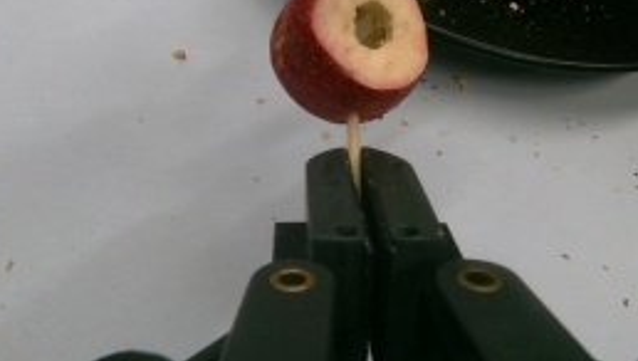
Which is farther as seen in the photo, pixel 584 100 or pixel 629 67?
pixel 584 100

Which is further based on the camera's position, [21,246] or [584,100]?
[584,100]

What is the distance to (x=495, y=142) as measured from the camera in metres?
0.18

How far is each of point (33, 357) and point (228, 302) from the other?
0.04 m

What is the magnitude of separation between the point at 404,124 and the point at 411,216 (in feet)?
0.32

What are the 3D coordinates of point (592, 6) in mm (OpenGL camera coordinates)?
(107, 69, -212)

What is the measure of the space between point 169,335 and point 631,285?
0.13m

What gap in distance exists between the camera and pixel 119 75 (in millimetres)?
167

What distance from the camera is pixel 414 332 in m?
0.08

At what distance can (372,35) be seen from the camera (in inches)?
3.51

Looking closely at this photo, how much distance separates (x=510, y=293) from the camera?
6.8 centimetres

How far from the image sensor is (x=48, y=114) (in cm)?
15.4

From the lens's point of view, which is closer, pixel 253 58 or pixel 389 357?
pixel 389 357

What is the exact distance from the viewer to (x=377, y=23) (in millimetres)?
88

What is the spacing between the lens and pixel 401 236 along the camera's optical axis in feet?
0.25

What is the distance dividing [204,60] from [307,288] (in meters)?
0.12

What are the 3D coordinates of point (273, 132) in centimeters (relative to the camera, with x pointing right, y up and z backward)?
(-1.4, 1.5, -16.4)

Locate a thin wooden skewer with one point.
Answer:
(352, 132)
